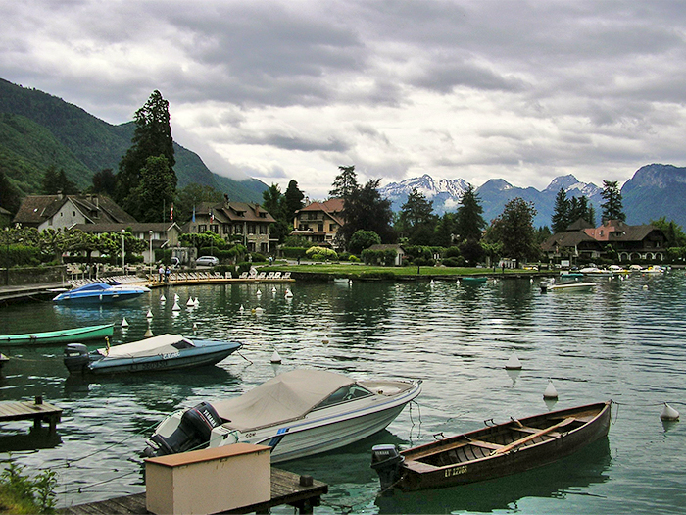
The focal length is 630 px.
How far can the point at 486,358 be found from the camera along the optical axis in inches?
1271

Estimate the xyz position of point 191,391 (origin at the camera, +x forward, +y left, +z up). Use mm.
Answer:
(24797, 5991, -5312)

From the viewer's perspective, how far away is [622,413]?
21.8m

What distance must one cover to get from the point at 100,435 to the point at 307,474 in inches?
283

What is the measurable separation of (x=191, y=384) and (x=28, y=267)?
154 ft

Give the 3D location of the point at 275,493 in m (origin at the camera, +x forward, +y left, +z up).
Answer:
(12.33, 1.32, -4.65)

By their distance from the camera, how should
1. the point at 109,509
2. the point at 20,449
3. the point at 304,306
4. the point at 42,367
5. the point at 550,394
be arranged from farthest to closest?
the point at 304,306
the point at 42,367
the point at 550,394
the point at 20,449
the point at 109,509

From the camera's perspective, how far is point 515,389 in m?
25.3

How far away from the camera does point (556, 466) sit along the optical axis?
16891 mm

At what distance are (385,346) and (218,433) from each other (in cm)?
2106

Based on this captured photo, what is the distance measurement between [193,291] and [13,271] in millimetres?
18511

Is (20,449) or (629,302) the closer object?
(20,449)

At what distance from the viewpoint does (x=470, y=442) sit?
16.3 m

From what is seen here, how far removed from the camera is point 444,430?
64.5 ft

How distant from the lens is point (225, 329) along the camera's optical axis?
42.0 metres

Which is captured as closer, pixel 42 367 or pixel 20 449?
pixel 20 449

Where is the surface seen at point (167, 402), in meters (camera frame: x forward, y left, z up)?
(23.09, 6.48, -5.34)

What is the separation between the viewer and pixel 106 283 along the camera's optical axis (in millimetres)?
65375

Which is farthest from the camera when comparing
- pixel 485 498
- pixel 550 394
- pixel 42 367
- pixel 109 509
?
pixel 42 367

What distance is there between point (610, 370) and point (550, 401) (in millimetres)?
7791

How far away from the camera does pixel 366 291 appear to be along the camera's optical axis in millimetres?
74875

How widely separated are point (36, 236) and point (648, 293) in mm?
74016
